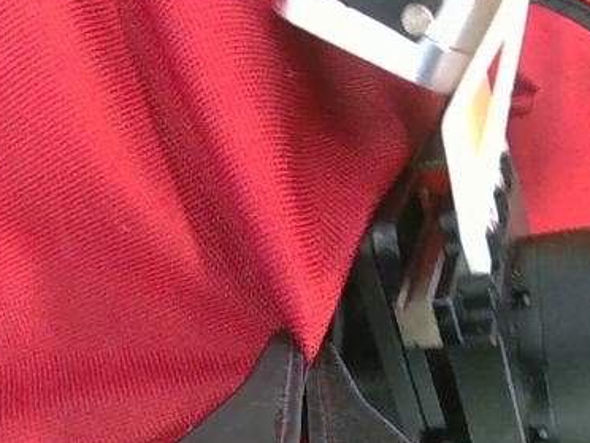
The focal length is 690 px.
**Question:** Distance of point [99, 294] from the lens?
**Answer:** 17.5cm

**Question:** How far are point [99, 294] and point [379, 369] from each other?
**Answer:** 7.5cm

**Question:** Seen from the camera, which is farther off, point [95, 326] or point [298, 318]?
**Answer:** point [95, 326]

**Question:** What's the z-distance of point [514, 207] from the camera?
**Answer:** 16.0cm

